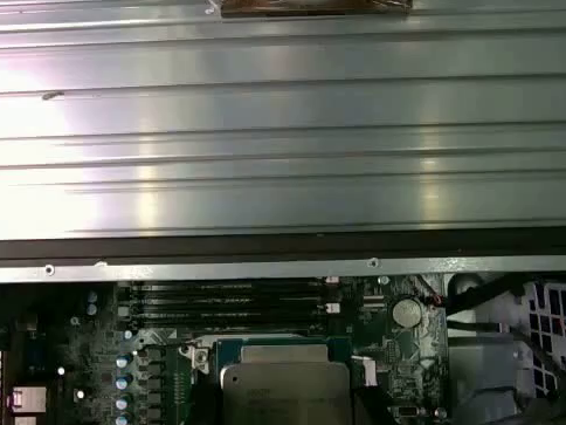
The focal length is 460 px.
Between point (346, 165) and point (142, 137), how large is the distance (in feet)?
0.56

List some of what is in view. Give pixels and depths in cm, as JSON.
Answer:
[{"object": "cpu", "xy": [281, 405], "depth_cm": 14.4}, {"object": "green motherboard", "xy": [147, 378], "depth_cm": 32.6}]

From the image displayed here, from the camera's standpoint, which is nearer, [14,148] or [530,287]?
[530,287]

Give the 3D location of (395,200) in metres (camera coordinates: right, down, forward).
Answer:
(0.090, -0.010, 0.380)

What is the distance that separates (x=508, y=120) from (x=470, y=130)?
0.105 feet

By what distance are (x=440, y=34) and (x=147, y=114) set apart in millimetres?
253

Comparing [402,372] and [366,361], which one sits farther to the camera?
[402,372]

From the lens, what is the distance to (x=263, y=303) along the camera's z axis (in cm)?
33.8

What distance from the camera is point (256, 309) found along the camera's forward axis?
337mm

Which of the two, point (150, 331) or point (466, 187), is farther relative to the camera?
point (466, 187)

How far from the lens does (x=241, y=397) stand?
0.476ft

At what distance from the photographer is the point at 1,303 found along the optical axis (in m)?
0.25

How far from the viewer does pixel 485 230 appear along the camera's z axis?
0.20m

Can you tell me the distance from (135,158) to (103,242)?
0.649 ft

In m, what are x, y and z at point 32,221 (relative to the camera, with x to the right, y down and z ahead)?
(-0.208, 0.008, 0.369)

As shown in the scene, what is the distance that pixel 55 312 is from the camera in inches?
13.08

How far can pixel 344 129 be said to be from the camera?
0.38 metres

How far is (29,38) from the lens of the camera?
1.250 ft
